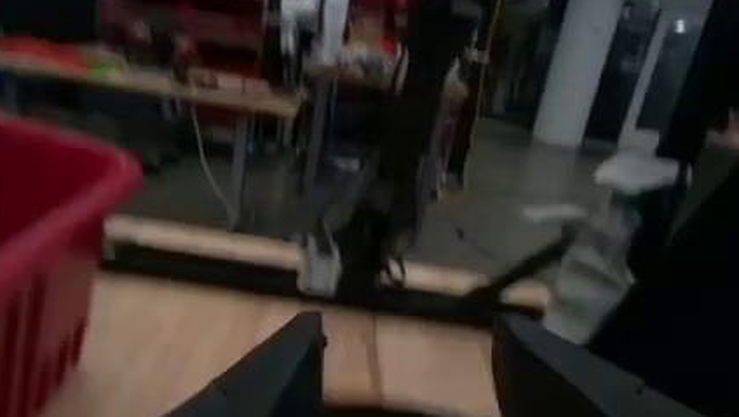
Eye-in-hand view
Assess if the point at (x=101, y=173) is at a larger distance from the camera than the point at (x=33, y=264).
Yes.
distance camera the point at (x=166, y=74)
(in centimetres) Roughly is fine. Just the number.
276
between the point at (x=617, y=266) and the point at (x=581, y=128) which is further from camera
point at (x=581, y=128)
distance camera the point at (x=394, y=102)
(in centimetres) Roughly is fine. Just the number.
69
what depth is the point at (x=305, y=374) at
(in centimetres) Roughly is fine. Just the number.
8
Can you measure the point at (x=166, y=74) to the point at (x=33, y=264) in centimetres? Roughly is fine. Just the number.
261
